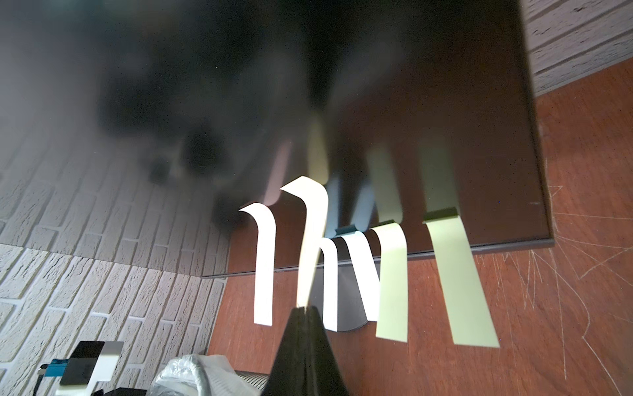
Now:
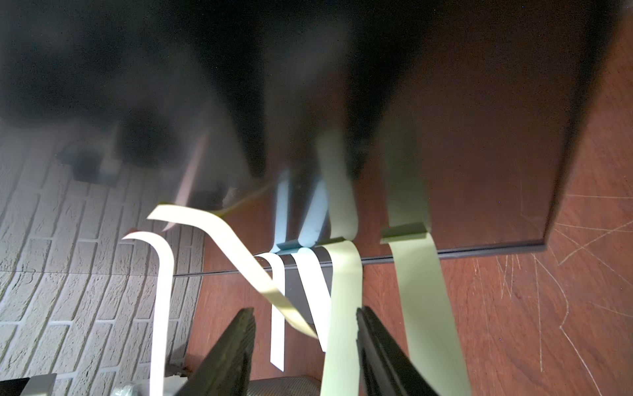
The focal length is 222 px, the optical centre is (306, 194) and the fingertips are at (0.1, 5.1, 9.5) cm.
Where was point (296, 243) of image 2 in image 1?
[351, 227]
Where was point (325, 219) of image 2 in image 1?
[373, 208]
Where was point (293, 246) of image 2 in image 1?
[348, 230]
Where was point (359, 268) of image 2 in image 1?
[405, 246]
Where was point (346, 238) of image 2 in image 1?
[395, 220]
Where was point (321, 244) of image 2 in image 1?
[372, 227]
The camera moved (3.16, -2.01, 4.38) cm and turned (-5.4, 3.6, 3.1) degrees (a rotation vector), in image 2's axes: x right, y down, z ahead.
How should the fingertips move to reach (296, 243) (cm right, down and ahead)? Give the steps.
Same point in image 1: (351, 227)
Lens distortion: small
Without the rotation = (351, 227) rotated by (5.4, -3.6, -3.1) degrees = (337, 204)
Parallax in x = 337 - 296 = 41 px
Pixels from centre = 337 - 306 = 31 px
Depth = (focal length × move right - pixels from centre × move ahead) / parallax = (222 × 3.16 - 31 × 4.38) / 41 = (701.52 - 135.78) / 41 = 565.74 / 41 = 13.8 cm
Right of the camera ≈ -0.6 cm
Down from the camera ≈ 2.8 cm
From the fingertips = (right, down, depth) - fingertips = (-0.6, 2.8, 13.8) - (0.1, 5.1, 9.5) = (-0.7, -2.3, 4.3) cm
Would closing now pinch that exact spot? no
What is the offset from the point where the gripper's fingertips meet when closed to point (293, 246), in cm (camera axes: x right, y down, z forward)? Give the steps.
Same point in image 1: (348, 230)
Lens distortion: small
Without the rotation = (348, 230) rotated by (5.4, -3.6, -3.1) degrees = (335, 207)
Parallax in x = 335 - 293 = 42 px
Pixels from centre = 335 - 306 = 29 px
Depth = (focal length × move right - pixels from centre × move ahead) / parallax = (222 × 3.16 - 29 × 4.38) / 42 = (701.52 - 127.02) / 42 = 574.5 / 42 = 13.7 cm
Right of the camera ≈ -0.8 cm
Down from the camera ≈ 3.0 cm
From the fingertips = (right, down, depth) - fingertips = (-0.8, 3.0, 13.7) - (0.1, 5.1, 9.5) = (-0.9, -2.1, 4.2) cm
Would closing now pinch that exact spot? no
